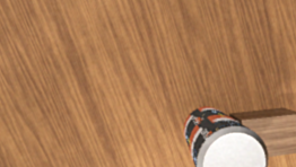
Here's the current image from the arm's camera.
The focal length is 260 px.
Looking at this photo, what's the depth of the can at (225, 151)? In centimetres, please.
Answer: 16.9 cm
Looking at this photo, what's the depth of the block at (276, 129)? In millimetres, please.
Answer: 245 mm
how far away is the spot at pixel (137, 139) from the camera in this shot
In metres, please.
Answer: 0.308 m
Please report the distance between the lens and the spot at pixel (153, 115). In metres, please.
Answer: 0.306 m
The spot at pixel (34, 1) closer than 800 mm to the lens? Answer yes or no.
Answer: yes
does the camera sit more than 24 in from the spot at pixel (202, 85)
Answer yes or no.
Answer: no
